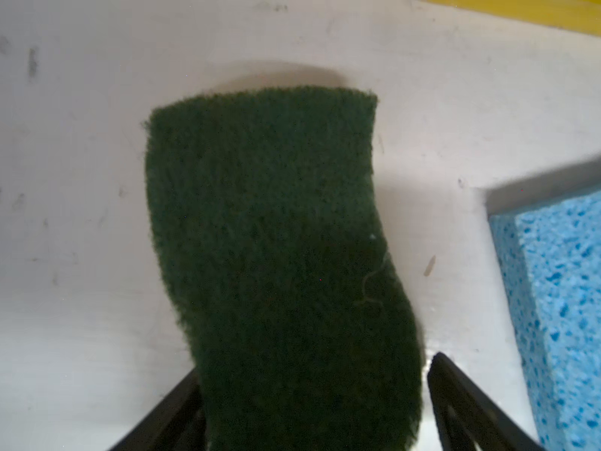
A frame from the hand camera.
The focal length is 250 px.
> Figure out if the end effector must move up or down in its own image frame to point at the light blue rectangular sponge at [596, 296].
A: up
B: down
A
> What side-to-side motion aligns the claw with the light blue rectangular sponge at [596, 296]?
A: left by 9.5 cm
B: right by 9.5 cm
B
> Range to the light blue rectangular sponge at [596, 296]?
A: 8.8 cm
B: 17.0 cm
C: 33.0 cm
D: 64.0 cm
A
